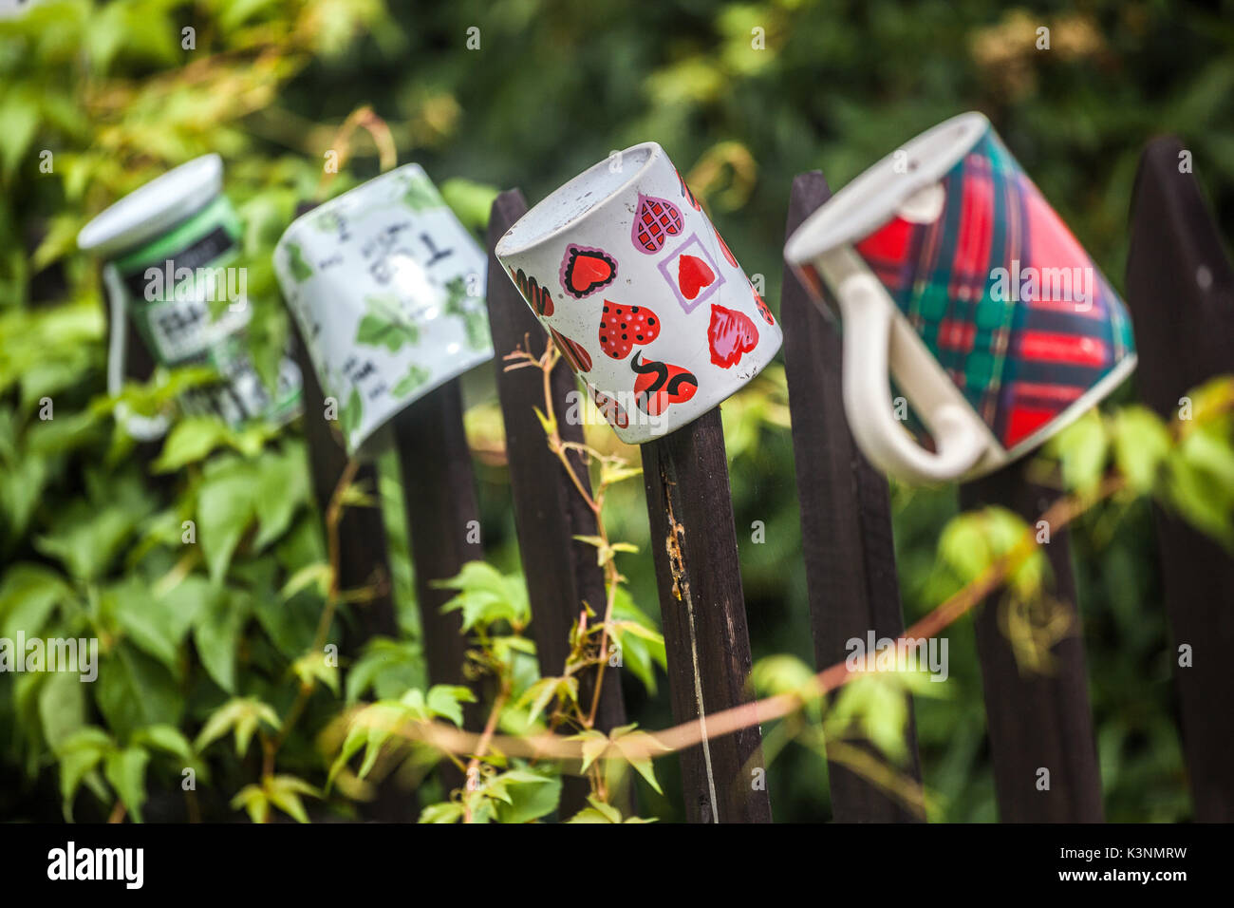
**Question:** Would you mind estimating how wide the mug handle at pixel 872,383 is?
**Answer:** 28 mm.

**Question:** Do you know how wide the white mug with green leaf pattern at pixel 385,298 is?
**Answer:** 77 mm.

**Question:** The dark wooden fence post at pixel 839,512 and the red and green plaid mug at pixel 961,307: which one is nearer to the camera?
**Answer:** The red and green plaid mug.

**Question:** How wide is the dark wooden fence post at pixel 839,512 where the fingers would close on it?
**Answer:** 29 mm.

**Question:** I'm about to grab the red and green plaid mug at pixel 961,307. How wide is it?
**Answer:** 75 mm.

**Question:** How wide is the white mug with red hearts at pixel 640,293 where the fingers would close on it?
**Answer:** 82 mm.

**Question:** Depth reading at the white mug with green leaf pattern at pixel 385,298?
**Answer:** 631 mm.

**Question:** length the mug handle at pixel 872,383 please
**Answer:** 71 mm.

